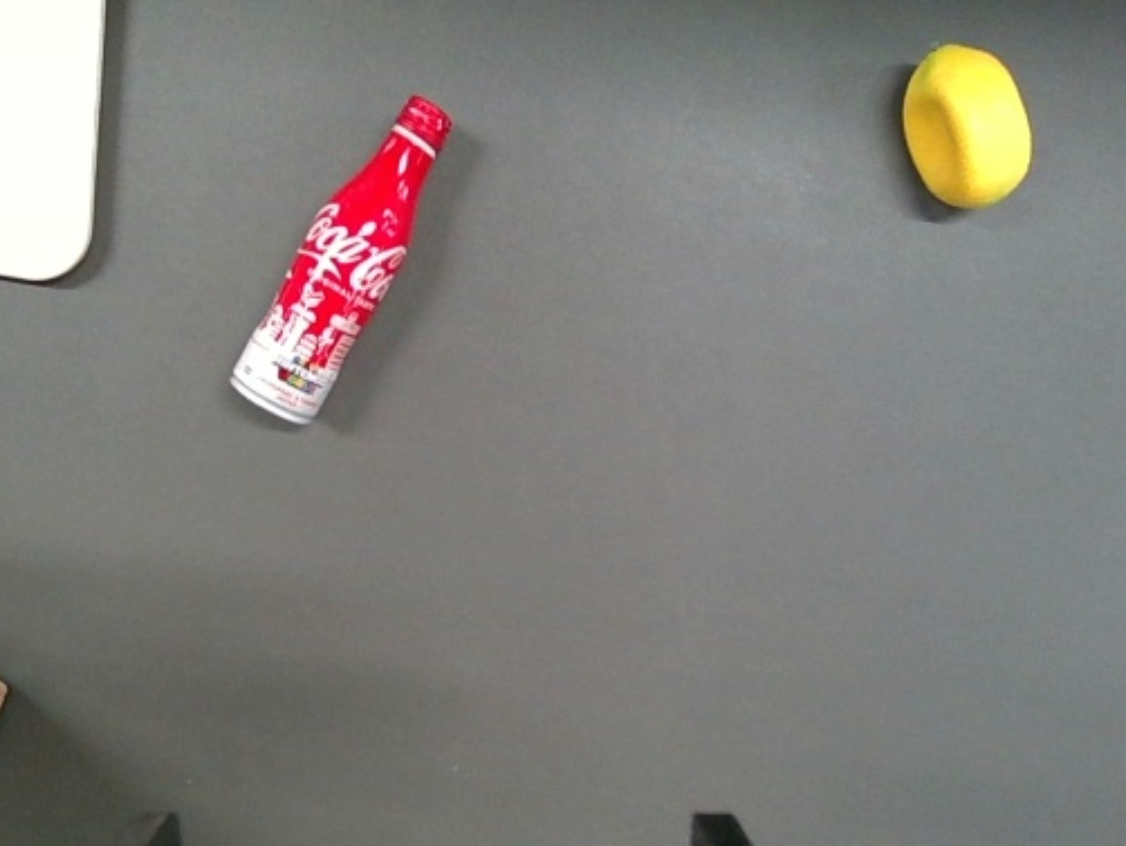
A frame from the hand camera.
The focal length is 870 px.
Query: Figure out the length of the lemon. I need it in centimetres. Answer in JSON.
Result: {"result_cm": 8.7}
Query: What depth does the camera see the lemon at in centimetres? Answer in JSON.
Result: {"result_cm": 44.0}
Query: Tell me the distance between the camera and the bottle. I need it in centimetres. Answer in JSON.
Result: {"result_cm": 45.6}
